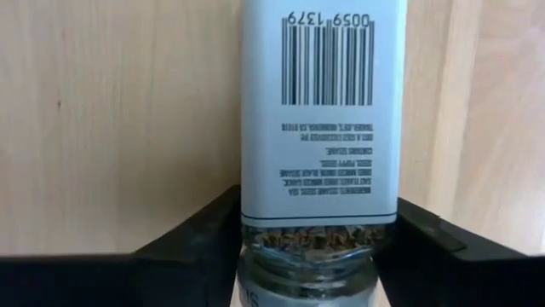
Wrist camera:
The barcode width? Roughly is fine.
To grasp the barcode, the gripper must open about 2 centimetres.
